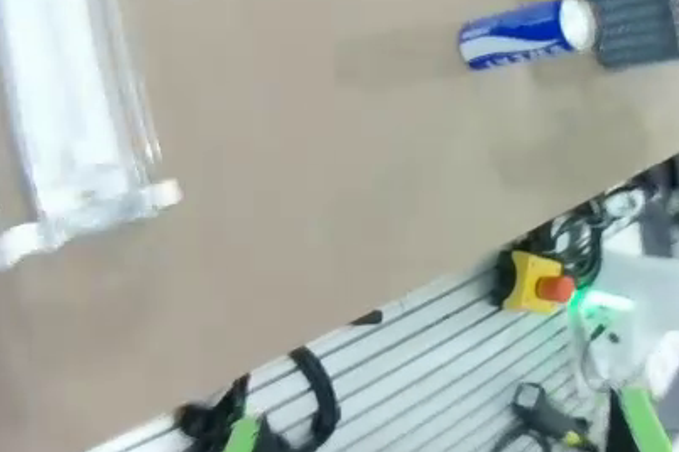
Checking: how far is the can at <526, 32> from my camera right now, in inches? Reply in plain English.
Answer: Looking through the camera, the can at <526, 32> is about 21.0 inches away.
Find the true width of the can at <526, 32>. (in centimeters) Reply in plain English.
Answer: The real width of the can at <526, 32> is roughly 5.2 centimeters.
